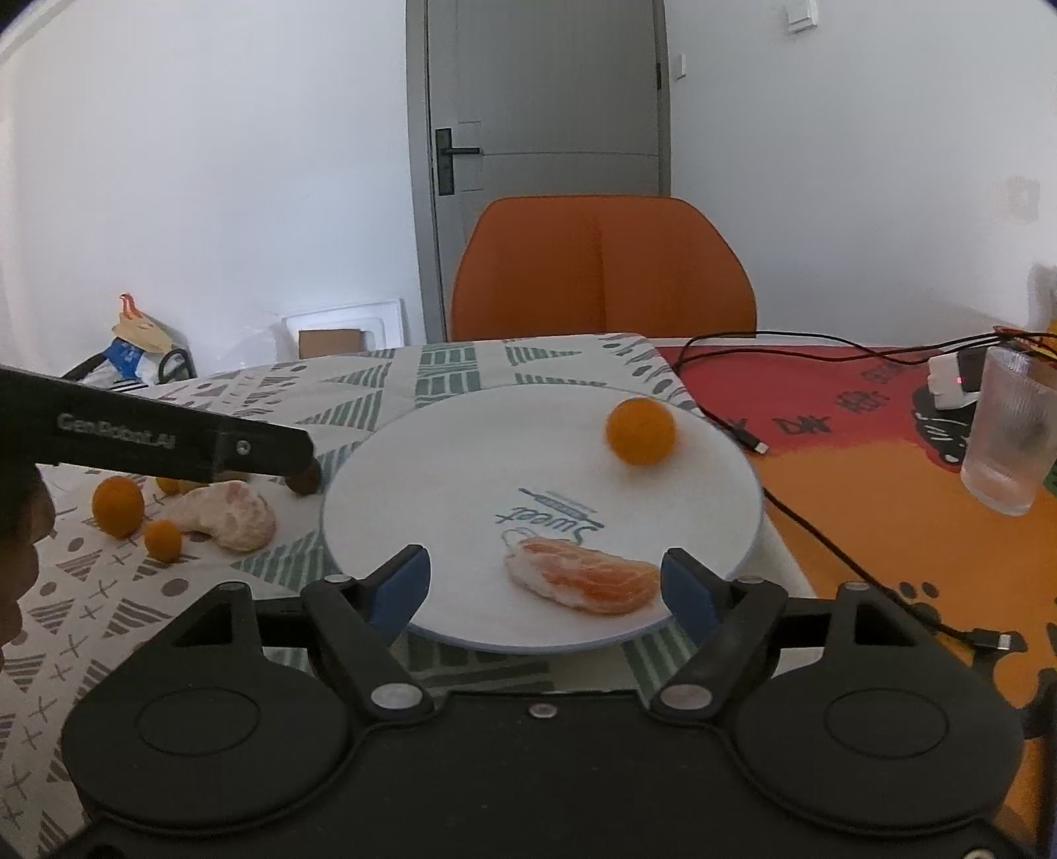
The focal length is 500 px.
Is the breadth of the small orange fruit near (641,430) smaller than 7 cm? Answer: yep
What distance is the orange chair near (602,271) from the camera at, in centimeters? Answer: 76.2 cm
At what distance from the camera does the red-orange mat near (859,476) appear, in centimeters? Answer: 28.6 cm
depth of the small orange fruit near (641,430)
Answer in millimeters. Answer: 257 mm
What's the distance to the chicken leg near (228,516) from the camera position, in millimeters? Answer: 240 mm
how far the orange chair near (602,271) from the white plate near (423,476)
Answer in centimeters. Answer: 59.4 cm
